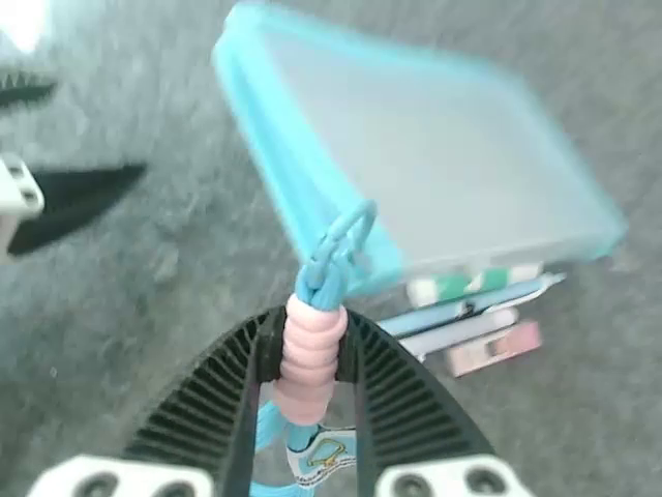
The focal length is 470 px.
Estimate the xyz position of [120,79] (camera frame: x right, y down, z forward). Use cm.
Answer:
(-13.2, -10.3, 28.2)

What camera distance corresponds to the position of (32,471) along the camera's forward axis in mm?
264

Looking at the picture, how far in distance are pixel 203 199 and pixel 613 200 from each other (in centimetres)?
27.7

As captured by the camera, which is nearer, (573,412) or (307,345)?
(307,345)

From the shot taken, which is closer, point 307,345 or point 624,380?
point 307,345

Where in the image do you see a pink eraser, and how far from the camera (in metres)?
(490, 347), 0.304 metres

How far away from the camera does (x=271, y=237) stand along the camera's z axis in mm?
289

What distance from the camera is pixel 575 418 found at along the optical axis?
1.022 ft

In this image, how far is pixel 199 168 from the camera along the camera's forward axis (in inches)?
11.19

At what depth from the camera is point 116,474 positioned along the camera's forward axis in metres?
0.074

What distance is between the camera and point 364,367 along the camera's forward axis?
11.0cm

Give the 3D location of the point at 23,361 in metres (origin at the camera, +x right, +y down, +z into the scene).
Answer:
(-0.181, 0.064, 0.267)

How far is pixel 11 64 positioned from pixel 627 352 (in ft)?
1.414

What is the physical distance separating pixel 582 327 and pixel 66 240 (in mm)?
330

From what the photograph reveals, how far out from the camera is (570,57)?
33.0 centimetres

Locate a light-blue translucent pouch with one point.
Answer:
[434,155]

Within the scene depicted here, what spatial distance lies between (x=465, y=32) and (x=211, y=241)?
0.219m

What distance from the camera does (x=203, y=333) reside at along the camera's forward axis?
0.280m
